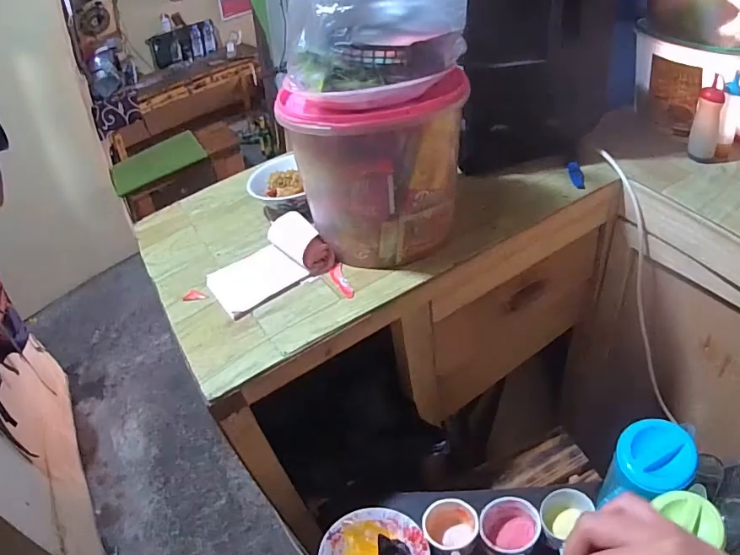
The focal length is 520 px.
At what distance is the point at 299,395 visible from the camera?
69.3 cm

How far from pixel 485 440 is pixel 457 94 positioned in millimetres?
743

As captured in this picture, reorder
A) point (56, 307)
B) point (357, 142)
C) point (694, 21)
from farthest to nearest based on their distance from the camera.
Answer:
point (56, 307), point (694, 21), point (357, 142)

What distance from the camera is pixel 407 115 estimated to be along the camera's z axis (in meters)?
0.582

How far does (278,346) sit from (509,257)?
37.5cm

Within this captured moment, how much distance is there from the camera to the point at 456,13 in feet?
1.862

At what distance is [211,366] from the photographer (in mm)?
646

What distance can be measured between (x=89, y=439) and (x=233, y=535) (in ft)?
2.919

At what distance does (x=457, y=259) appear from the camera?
2.410ft

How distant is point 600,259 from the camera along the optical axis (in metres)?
0.973

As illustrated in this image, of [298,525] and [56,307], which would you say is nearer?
[298,525]

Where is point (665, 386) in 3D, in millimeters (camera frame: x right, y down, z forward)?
(629, 237, 973)

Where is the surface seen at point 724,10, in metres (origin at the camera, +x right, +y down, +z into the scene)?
(0.656, -0.545, 0.743)

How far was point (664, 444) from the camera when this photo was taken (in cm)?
55.1

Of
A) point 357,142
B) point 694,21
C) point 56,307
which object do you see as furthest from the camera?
point 56,307

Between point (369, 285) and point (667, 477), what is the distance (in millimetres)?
467

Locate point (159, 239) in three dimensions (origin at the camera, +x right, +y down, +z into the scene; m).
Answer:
(-0.396, -0.072, 0.913)

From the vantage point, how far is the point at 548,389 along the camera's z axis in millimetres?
1257

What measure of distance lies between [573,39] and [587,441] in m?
0.946

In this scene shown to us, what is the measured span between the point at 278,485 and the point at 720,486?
674 mm

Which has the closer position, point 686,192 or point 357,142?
point 357,142

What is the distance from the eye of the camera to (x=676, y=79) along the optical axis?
0.881 m

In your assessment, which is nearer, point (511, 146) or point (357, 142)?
point (357, 142)
